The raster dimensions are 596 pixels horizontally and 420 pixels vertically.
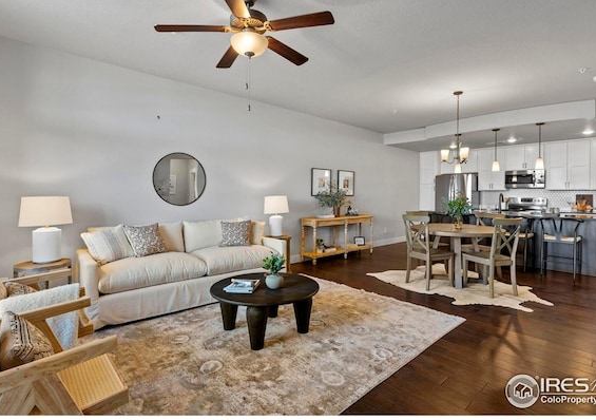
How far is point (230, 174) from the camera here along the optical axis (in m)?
4.82

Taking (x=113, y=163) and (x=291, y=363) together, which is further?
(x=113, y=163)

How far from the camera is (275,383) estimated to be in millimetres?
2062

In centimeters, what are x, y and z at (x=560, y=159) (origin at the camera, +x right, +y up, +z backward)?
(563, 108, -677)

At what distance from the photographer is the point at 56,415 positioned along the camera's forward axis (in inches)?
46.4

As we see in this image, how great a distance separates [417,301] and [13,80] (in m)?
4.86

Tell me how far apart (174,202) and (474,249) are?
414 cm

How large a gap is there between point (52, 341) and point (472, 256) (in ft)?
13.8

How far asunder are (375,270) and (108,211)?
3886 mm

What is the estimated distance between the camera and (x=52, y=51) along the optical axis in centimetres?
334

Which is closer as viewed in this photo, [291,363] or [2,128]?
[291,363]

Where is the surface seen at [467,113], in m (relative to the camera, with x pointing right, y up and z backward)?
(2.98, 1.70, -5.51)

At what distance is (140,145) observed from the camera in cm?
398

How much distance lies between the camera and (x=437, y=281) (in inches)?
178

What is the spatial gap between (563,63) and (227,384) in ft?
14.9

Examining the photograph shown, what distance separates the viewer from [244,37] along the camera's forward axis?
2164mm

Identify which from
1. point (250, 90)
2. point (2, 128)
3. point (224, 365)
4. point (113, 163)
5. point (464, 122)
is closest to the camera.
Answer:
point (224, 365)

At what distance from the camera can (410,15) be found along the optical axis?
2560 mm

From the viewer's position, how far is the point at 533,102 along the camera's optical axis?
4.83 metres

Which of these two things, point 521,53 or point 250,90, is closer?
point 521,53

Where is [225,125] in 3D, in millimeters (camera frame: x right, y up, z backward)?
(-1103, 1288, -4745)

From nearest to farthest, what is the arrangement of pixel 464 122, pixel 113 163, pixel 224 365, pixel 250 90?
pixel 224 365, pixel 113 163, pixel 250 90, pixel 464 122

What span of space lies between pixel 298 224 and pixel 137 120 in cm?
305
